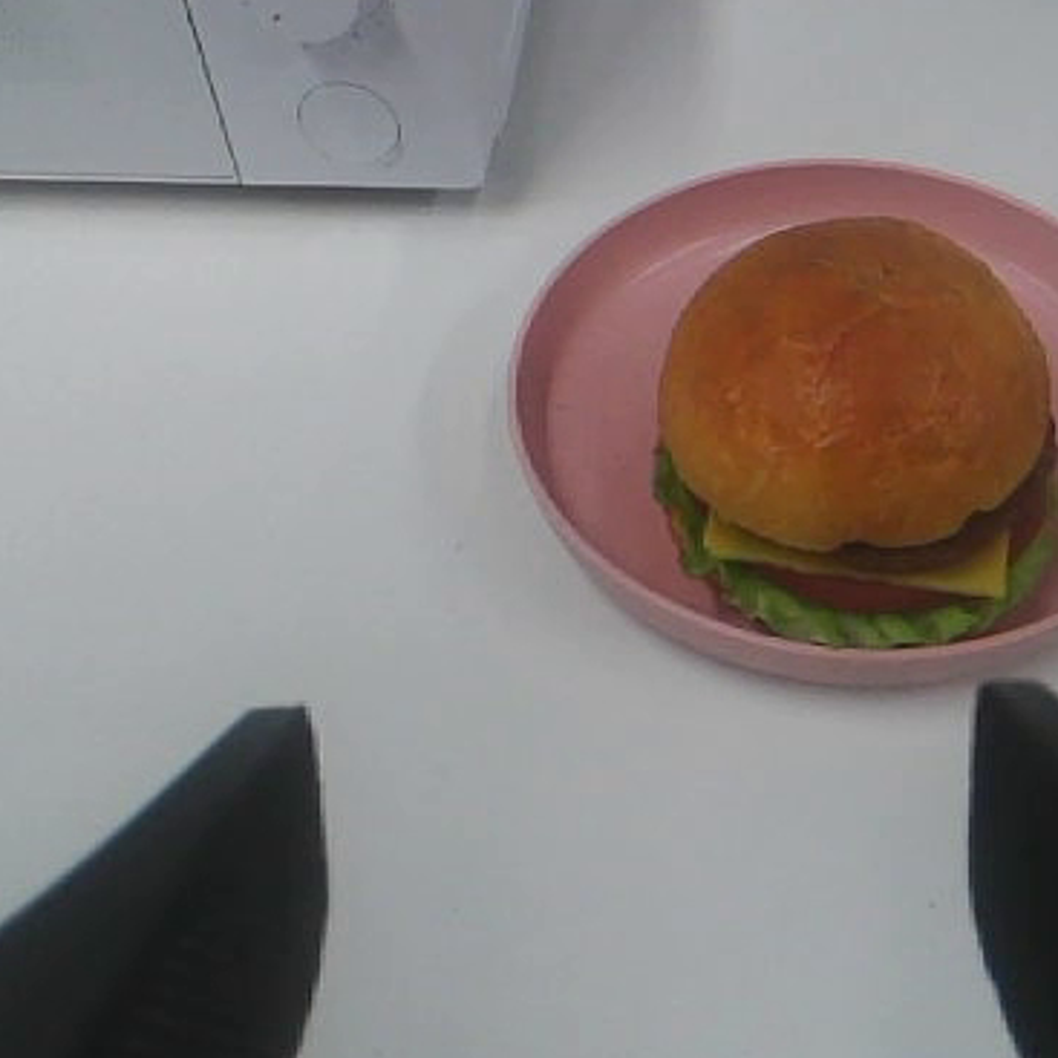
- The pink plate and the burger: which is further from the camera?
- the pink plate
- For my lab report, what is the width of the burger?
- 102 mm
